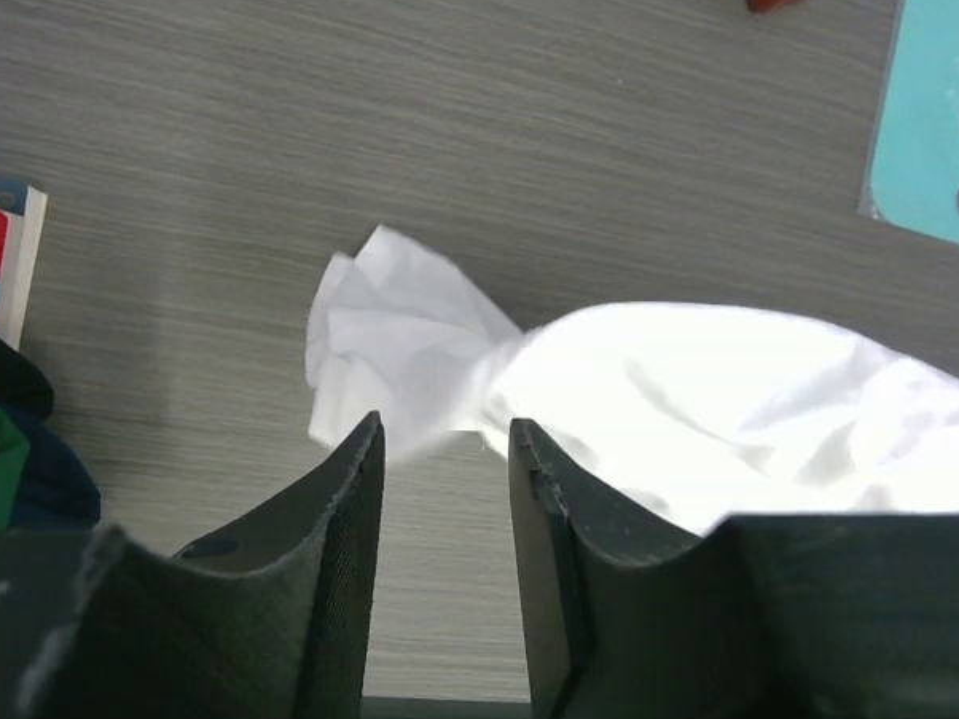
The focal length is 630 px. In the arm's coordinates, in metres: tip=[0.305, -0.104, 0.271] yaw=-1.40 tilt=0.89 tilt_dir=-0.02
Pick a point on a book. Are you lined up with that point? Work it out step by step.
Book: pixel (13, 208)
Spot straight below the gripper: (366, 374)
Gap right in the picture ≈ -0.188 m
Gap up in the picture ≈ 0.091 m
Picture right, in the arm's axes = (cos(yaw), sin(yaw)) = (cos(-1.40), sin(-1.40)) = (0.170, -0.985)
Picture up, in the arm's axes = (-sin(yaw), cos(yaw)) = (0.985, 0.170)
Move = gap right × picture right + gap up × picture up = -0.188 × (0.170, -0.985) + 0.091 × (0.985, 0.170) = (0.058, 0.201) m
New position = tip + move = (0.305, -0.104) + (0.058, 0.201) = (0.363, 0.097) m
Distance to move = √(0.058² + 0.201²) = 0.209 m
Lined up (within 0.02 m)? 0.209 ≥ 0.02, so no
